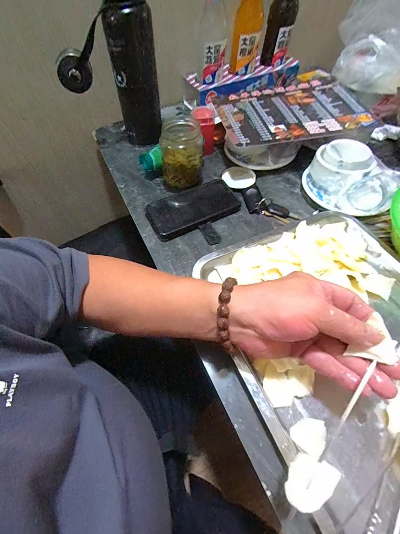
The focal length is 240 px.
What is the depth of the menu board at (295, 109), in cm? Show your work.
Edges: (222, 125), (373, 114)
Physical size ≈ 30.2 cm
Size in pixels = √((373 - 222)² + (125 - 114)²) = 151 px
Depth = focal length · physical size / size in pixels = 240 · 30.2 / 151 = 48.0 cm
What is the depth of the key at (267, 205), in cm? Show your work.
Edges: (242, 190), (286, 222)
Physical size ≈ 9.9 cm
Size in pixels = √((286 - 242)² + (222 - 190)²) = 54 px
Depth = focal length · physical size / size in pixels = 240 · 9.9 / 54 = 44.0 cm
